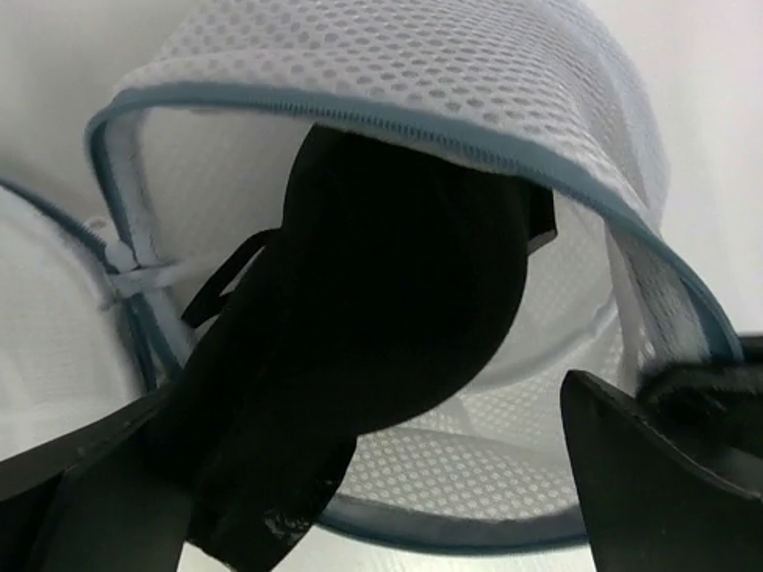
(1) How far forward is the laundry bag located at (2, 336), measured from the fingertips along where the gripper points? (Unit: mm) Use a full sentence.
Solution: The laundry bag located at (2, 336) lies ahead of the gripper tips, along the gripper axis, by 32 millimeters.
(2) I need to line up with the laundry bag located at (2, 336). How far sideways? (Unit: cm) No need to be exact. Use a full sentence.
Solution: The off-center distance of the laundry bag located at (2, 336) from the gripper centerline is 12 centimeters to the left.
